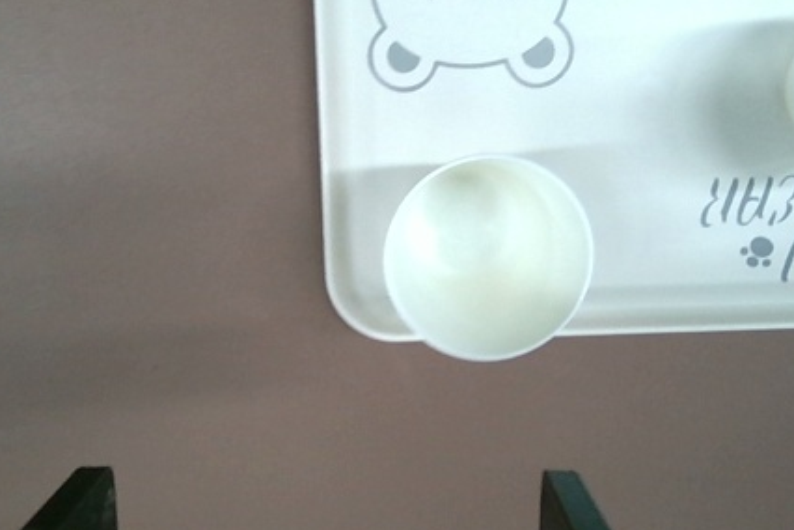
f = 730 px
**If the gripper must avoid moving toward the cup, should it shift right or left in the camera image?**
left

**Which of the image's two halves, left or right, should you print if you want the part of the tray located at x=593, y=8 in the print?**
right

